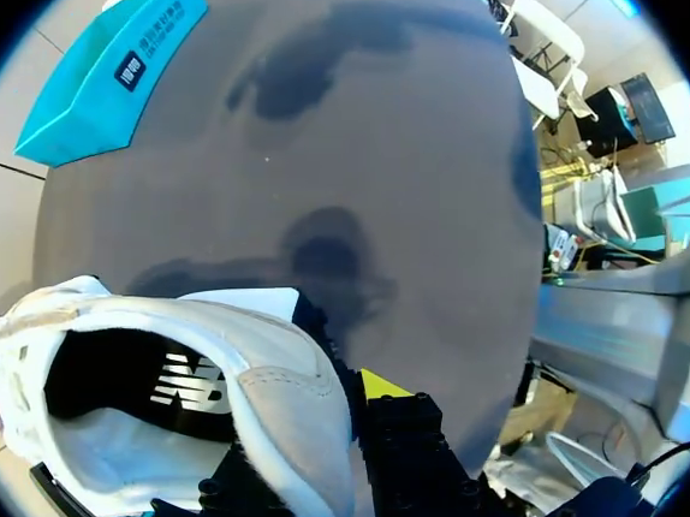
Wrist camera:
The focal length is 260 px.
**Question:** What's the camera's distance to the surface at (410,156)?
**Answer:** 28.6 cm from the camera.

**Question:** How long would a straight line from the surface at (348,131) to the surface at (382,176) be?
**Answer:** That's roughly 7.0 cm.

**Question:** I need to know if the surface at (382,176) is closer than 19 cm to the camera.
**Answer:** No

